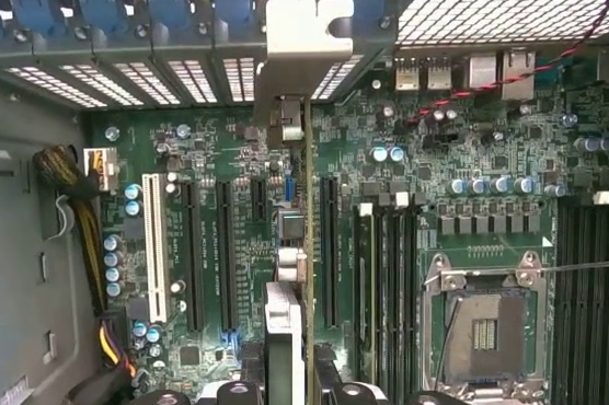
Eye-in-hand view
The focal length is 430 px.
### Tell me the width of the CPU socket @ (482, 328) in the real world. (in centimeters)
Around 7.8 centimeters, I'd say.

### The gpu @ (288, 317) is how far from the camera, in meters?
Depth: 0.140 meters.

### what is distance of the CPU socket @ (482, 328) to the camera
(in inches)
Depth: 10.5 inches.

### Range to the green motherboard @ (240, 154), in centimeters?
Its depth is about 25.7 centimeters.

